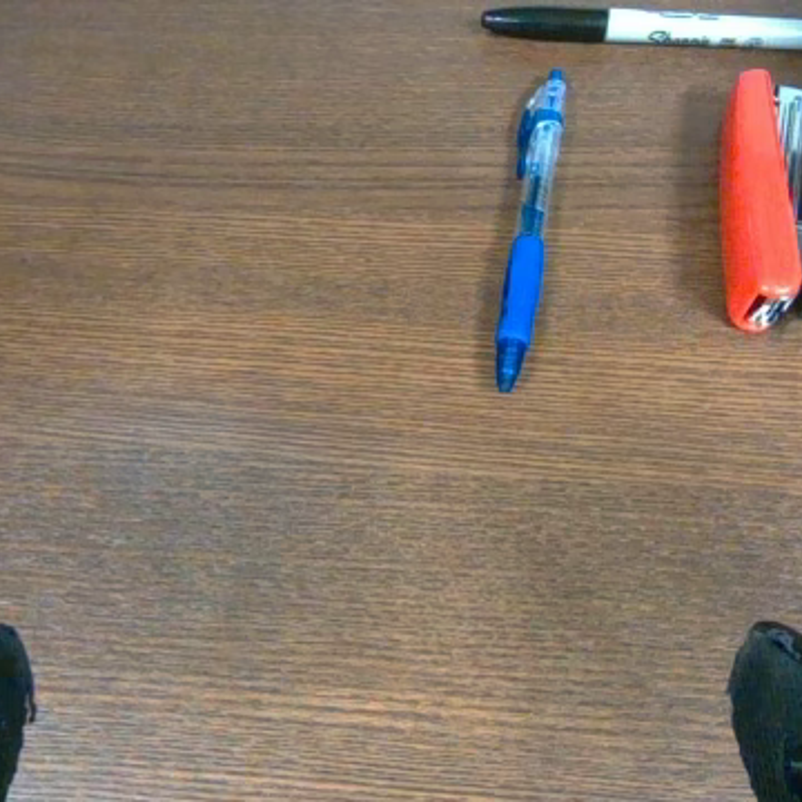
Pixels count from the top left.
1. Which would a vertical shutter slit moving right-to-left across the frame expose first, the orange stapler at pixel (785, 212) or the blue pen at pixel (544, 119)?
The orange stapler
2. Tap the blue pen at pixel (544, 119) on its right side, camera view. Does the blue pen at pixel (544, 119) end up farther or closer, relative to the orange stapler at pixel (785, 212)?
Farther
